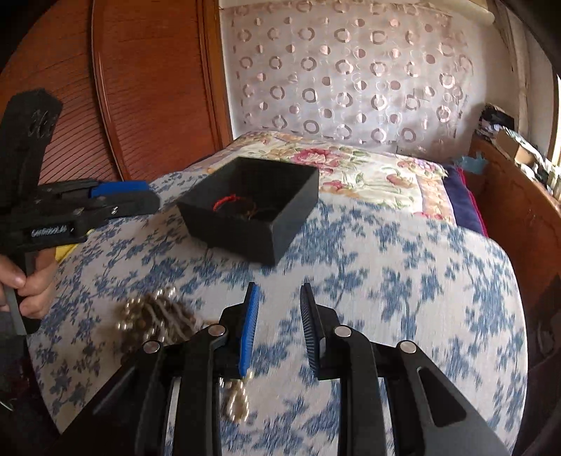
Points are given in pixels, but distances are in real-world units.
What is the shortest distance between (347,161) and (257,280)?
3.441ft

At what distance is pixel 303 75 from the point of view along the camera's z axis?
157.1 centimetres

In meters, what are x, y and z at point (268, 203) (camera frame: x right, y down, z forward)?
(-0.016, -0.046, 0.296)

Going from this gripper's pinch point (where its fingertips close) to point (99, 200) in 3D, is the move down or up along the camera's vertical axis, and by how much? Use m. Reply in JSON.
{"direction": "up", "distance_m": 0.060}

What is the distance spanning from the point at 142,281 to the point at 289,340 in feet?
0.584

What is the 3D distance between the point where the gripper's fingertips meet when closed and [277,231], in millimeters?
76

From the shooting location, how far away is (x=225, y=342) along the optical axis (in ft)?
0.240

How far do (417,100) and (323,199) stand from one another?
1876mm

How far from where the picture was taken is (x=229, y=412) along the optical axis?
11.5 cm

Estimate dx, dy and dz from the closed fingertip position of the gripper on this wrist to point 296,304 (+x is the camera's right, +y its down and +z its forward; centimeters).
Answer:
(1.4, 2.4, 5.6)

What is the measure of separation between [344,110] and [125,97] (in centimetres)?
173.9

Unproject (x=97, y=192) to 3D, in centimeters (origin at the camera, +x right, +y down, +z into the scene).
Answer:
(-16.3, -4.0, 13.9)

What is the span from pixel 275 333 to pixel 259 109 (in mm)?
2272

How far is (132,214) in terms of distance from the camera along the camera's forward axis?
0.131 metres

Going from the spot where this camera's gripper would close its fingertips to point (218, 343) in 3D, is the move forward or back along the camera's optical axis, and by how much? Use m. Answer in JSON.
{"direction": "back", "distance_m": 0.058}

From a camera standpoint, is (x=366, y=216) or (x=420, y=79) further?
(x=420, y=79)

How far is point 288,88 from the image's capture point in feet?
5.605

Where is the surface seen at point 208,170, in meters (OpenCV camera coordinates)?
(-0.330, -0.307, 0.931)

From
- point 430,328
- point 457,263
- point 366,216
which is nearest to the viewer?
point 430,328

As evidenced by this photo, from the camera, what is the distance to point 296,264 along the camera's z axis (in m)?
0.220

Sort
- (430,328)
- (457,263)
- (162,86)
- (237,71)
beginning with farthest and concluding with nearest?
(237,71) → (162,86) → (457,263) → (430,328)

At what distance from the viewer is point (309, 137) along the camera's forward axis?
198.0cm

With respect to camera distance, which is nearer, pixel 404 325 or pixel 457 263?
pixel 404 325

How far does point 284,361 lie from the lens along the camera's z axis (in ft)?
0.483

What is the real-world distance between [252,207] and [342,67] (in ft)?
6.215

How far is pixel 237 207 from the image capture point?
0.963 feet

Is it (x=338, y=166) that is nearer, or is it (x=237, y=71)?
(x=338, y=166)
